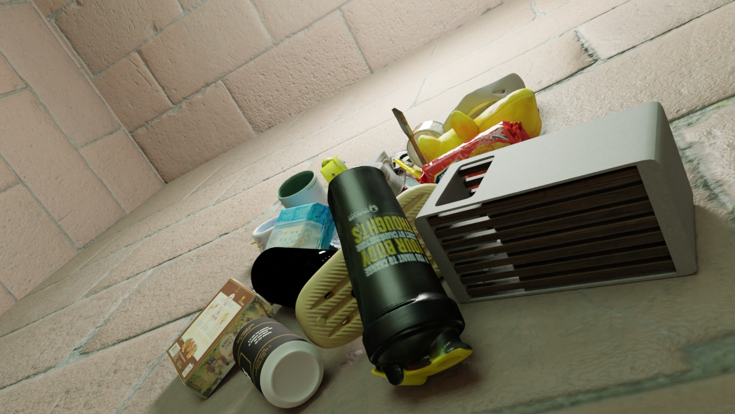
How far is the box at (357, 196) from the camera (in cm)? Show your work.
Edge pixels: (327, 190), (432, 190)
Actual size parallel to the image plane ≈ 18.8 cm
Size in pixels = 432 - 327 = 105 px
Focal length ≈ 530 px
Distance from the camera = focal length · actual size / size in pixels = 530 · 18.8 / 105 = 94.9 cm
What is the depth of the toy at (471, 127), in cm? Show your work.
Edge pixels: (418, 139), (539, 110)
Actual size parallel to the image plane ≈ 19.9 cm
Size in pixels = √((539 - 418)² + (139 - 110)²) = 124 px
Distance from the camera = focal length · actual size / size in pixels = 530 · 19.9 / 124 = 85.1 cm
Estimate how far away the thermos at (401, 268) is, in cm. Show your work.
Edge pixels: (345, 170), (431, 375)
Actual size parallel to the image plane ≈ 22.1 cm
Size in pixels = √((431 - 345)² + (375 - 170)²) = 222 px
Distance from the camera = focal length · actual size / size in pixels = 530 · 22.1 / 222 = 52.8 cm
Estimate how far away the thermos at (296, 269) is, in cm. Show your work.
Edge pixels: (262, 252), (340, 251)
Actual size parallel to the image plane ≈ 10.7 cm
Size in pixels = √((340 - 262)² + (252 - 251)²) = 78 px
Distance from the camera = focal length · actual size / size in pixels = 530 · 10.7 / 78 = 72.7 cm
